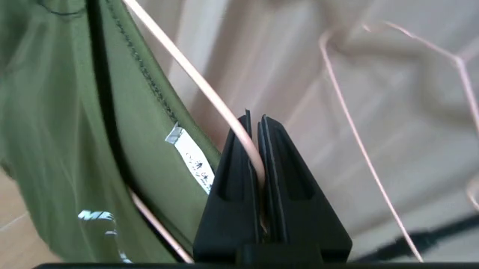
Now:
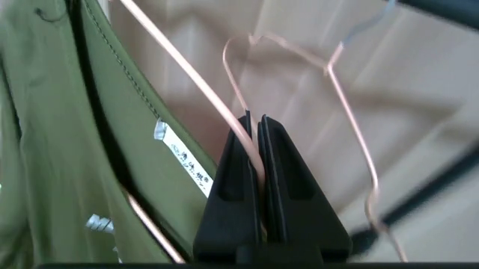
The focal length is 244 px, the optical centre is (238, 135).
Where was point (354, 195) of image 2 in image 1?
[404, 208]
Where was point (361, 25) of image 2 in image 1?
out of view
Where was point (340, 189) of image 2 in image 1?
[392, 198]
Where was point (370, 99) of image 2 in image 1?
[463, 112]
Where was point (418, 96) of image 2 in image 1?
out of view
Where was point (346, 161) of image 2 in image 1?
[409, 170]
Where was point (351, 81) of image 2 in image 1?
[449, 90]
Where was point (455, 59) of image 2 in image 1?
out of view
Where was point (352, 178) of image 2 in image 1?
[409, 190]
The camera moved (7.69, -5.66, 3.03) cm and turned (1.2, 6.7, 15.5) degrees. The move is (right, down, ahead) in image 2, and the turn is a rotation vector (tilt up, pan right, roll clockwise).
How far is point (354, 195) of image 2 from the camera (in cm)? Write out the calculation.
In image 1: (404, 208)
Lens distortion: small
With the camera's turn undone = (404, 208) rotated by (-1.2, -6.7, -15.5) degrees = (379, 168)
Disparity in y = 168 - 195 = -27 px
Pixels from centre = 168 - 135 = 33 px
Depth = (focal length * move down - pixels from centre * move ahead) / disparity = (244 * (-5.66) - 33 * 3.03) / (-27) = (-1381.04 - 99.99) / (-27) = -1481.03 / (-27) = 54.9 cm
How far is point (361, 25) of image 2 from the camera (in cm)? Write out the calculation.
In image 1: out of view, so can't triangulate
Depth ~ 33.5 cm
